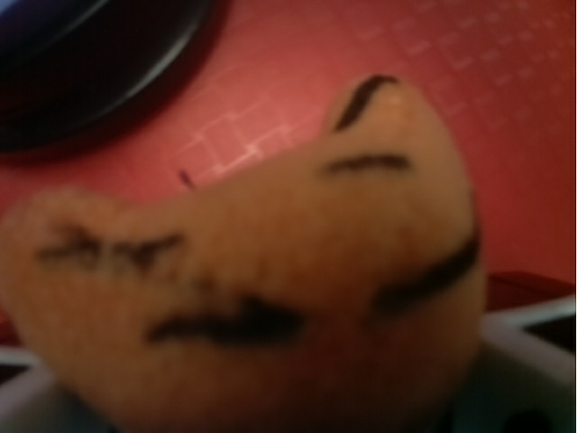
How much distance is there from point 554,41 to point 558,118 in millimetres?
25

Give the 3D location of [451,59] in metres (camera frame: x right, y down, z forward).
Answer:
(0.045, -0.041, 0.071)

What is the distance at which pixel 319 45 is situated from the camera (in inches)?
2.71

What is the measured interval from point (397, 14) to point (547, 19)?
2.05 inches

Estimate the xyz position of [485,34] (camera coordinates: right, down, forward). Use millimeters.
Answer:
(56, -50, 72)

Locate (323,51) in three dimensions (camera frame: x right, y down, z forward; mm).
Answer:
(12, -40, 69)

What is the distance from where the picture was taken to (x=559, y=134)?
74mm

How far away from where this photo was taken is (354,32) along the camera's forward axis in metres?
0.069

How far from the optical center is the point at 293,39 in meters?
0.068

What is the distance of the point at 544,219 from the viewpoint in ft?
0.242

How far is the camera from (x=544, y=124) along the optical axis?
7.4 centimetres

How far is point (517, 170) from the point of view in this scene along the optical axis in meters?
0.073

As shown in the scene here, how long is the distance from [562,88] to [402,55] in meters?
0.052

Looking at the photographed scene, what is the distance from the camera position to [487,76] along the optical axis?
7.2 cm

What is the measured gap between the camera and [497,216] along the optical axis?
7.2cm

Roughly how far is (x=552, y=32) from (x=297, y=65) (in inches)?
3.14
